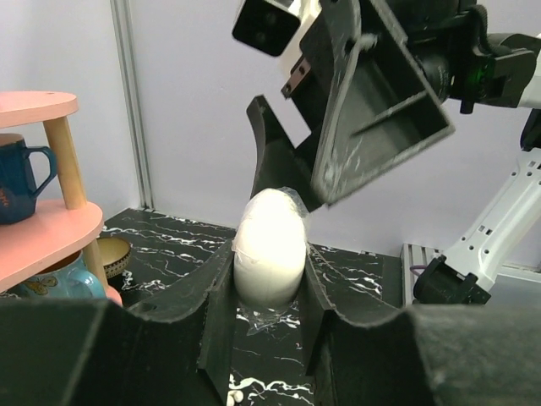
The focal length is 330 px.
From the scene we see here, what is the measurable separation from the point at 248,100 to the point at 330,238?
0.406 metres

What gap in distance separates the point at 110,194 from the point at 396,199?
730 mm

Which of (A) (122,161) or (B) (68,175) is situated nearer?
(B) (68,175)

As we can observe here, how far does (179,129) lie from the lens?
2.848 feet

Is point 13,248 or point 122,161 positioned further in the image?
point 122,161

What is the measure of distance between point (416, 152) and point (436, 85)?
123mm

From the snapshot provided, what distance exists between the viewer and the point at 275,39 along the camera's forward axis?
245 millimetres

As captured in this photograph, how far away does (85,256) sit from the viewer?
0.501m

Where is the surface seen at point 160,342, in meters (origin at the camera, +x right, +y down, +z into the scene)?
(-0.017, 0.021, 0.051)

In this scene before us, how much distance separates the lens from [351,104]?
0.523 feet

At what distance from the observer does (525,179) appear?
1.386 ft

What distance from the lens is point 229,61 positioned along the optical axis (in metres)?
0.755

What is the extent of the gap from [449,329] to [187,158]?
907 mm

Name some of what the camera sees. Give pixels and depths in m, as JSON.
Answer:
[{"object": "wooden bowl", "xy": [114, 255], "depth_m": 0.641}, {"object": "case", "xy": [269, 238], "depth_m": 0.107}]

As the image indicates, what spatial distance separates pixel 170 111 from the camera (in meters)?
0.853

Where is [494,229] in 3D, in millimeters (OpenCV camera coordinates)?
(294, 31, 431)

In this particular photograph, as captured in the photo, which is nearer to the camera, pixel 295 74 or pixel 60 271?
pixel 295 74

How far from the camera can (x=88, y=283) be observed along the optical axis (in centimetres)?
45.0
